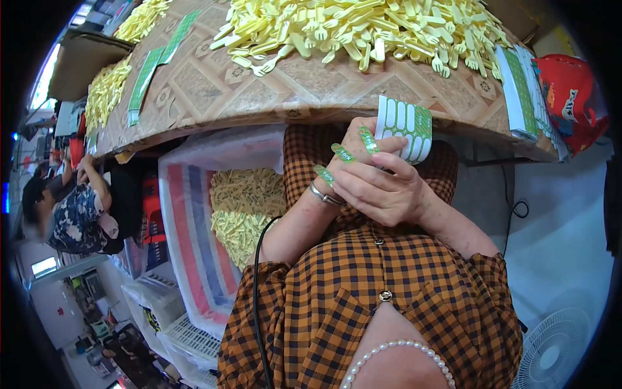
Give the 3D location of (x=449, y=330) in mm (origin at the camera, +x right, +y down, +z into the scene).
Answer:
(140, 129, 143)

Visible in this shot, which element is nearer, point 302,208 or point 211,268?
point 302,208

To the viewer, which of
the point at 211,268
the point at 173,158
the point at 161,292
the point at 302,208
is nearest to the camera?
the point at 302,208

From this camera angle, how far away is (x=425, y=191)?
0.794ft

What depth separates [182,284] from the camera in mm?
728

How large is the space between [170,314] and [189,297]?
27.42 inches

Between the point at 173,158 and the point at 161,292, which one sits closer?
the point at 173,158

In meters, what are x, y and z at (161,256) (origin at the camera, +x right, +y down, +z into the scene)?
(-1.256, 0.411, 1.263)

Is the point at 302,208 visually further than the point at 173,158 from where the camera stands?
No

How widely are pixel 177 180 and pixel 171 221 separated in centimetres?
20.5

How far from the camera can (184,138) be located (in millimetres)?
1100

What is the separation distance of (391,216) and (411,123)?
0.147 m

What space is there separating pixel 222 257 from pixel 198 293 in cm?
30.1

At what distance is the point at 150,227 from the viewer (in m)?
1.187

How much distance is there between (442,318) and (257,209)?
0.975m

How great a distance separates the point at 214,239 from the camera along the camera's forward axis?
103.3 centimetres

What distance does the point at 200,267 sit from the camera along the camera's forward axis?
0.875m

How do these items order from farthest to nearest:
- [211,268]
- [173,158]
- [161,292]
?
[161,292] > [211,268] > [173,158]

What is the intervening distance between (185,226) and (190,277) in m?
0.248

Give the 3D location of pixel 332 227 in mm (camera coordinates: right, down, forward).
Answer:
(38, 43, 400)

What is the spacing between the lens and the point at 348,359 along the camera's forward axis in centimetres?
14.2

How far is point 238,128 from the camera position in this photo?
636mm

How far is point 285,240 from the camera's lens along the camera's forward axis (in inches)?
11.66
